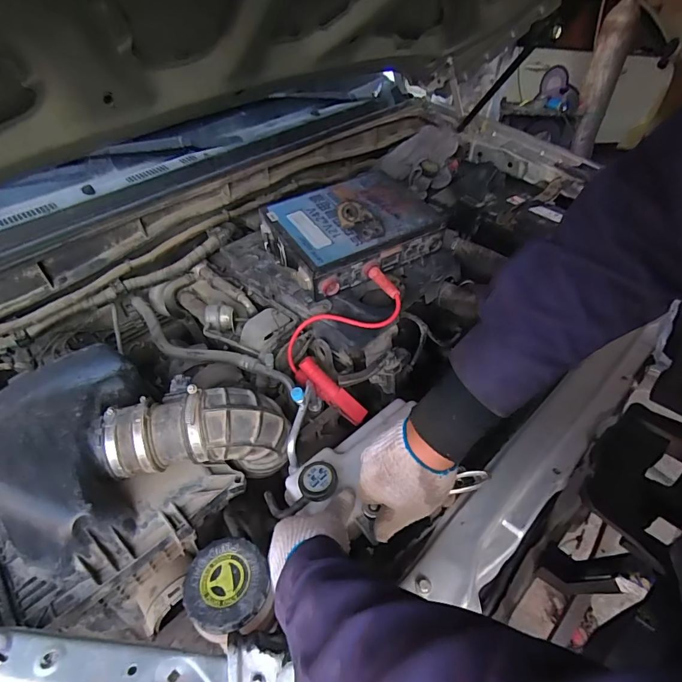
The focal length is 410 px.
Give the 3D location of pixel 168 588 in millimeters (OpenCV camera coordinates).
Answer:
(-219, 314, 521)

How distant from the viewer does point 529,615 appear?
1.18 metres

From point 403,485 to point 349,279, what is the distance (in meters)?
0.42

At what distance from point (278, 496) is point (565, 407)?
19.16 inches

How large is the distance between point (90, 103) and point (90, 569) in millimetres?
571

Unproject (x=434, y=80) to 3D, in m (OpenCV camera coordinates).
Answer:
(0.264, -0.733, 1.156)

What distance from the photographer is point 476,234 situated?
991mm

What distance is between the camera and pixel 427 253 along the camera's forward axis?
800 millimetres

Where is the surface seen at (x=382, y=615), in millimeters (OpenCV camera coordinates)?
(26, 173, 260)

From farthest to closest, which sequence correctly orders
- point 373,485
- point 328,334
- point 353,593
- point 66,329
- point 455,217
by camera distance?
point 455,217 > point 66,329 > point 328,334 > point 373,485 > point 353,593

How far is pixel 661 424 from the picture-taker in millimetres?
599

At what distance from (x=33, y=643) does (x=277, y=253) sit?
0.64m

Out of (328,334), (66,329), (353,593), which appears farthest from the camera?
(66,329)

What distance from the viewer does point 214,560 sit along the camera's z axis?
1.478 feet

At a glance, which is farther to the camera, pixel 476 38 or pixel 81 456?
pixel 476 38

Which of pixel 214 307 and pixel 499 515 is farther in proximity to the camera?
pixel 214 307

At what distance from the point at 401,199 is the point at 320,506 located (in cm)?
57.5

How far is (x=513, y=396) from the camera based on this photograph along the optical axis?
14.67 inches

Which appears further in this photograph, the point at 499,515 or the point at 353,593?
the point at 499,515

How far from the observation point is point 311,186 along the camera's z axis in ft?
3.29

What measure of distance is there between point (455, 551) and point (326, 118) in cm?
95.3

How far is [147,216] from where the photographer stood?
752mm

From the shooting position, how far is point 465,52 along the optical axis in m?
1.04
